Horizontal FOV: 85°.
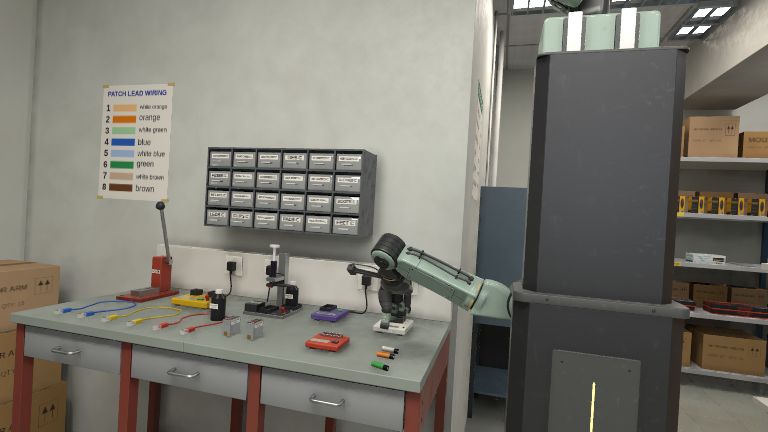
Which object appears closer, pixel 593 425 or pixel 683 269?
pixel 593 425

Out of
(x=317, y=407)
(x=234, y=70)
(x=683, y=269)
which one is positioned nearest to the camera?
(x=317, y=407)

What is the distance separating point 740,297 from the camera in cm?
353.8

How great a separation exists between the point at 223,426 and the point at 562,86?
196.0cm

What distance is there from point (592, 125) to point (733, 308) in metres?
3.707

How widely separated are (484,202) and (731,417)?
2.286m

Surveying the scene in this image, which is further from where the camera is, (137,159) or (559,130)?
(137,159)

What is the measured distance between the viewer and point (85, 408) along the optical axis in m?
2.118

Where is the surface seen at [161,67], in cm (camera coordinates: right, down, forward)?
(-106.5, -71.1, 201.1)

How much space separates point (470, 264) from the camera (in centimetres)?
216.3

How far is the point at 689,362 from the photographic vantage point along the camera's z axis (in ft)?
11.180

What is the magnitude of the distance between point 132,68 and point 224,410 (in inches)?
66.48

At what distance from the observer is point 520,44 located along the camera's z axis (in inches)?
143.04

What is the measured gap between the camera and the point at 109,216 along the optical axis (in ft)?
6.850

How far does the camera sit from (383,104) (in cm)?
170.9

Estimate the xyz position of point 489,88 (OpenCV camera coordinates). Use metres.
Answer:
(0.768, -0.928, 3.057)

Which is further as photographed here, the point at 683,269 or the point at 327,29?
the point at 683,269

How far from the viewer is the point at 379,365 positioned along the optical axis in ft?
3.481

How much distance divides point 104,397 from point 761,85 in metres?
4.661

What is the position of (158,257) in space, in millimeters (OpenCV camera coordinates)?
(-933, 172, 1738)

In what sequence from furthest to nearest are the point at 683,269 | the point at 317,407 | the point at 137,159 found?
the point at 683,269 > the point at 137,159 > the point at 317,407

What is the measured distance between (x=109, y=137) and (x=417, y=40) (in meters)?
1.587

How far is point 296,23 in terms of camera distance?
71.60 inches
